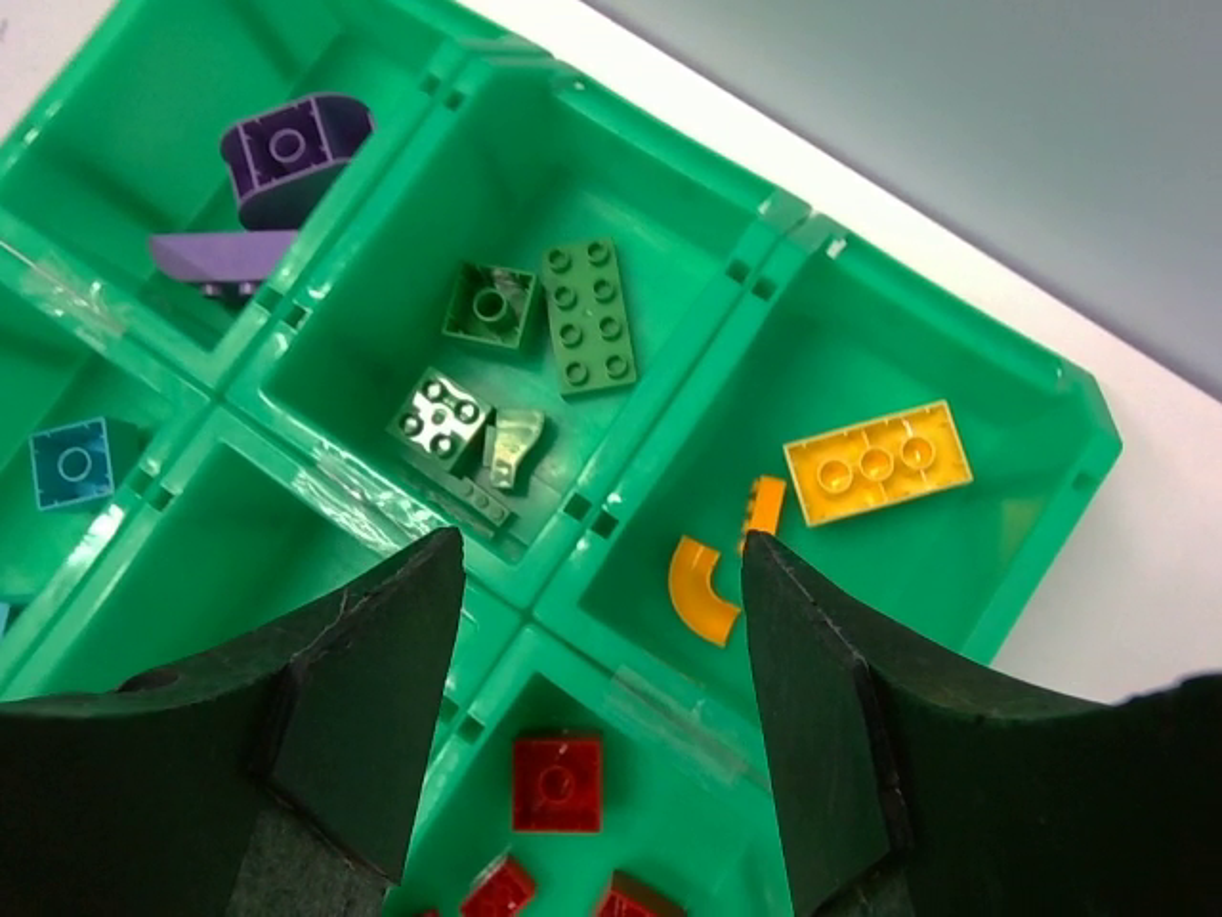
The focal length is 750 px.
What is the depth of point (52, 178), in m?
0.27
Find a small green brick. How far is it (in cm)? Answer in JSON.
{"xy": [587, 314], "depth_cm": 30.4}
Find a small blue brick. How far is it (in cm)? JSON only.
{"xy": [83, 459], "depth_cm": 29.9}
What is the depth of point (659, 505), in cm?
26.7
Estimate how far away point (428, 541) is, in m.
0.13
